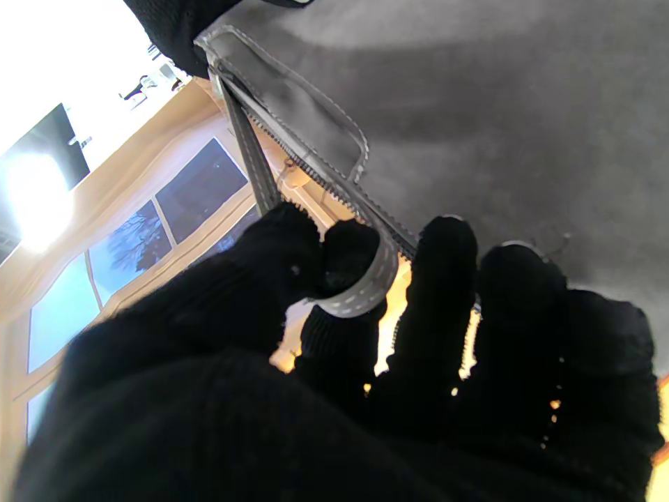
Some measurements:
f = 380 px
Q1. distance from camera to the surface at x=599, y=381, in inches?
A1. Roughly 3.1 inches.

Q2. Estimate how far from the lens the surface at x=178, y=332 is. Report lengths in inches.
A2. Approximately 2.7 inches.

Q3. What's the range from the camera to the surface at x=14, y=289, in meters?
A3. It's roughly 1.075 meters from the lens.

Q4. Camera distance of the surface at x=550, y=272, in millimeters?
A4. Depth: 90 millimeters.

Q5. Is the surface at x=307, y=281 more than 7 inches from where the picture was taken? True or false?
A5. false

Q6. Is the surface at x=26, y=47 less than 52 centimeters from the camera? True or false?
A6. false

